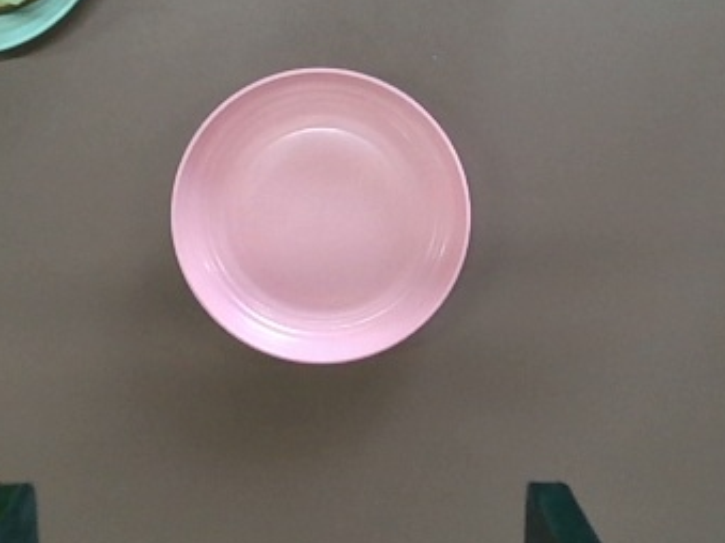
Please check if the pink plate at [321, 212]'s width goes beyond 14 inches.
no
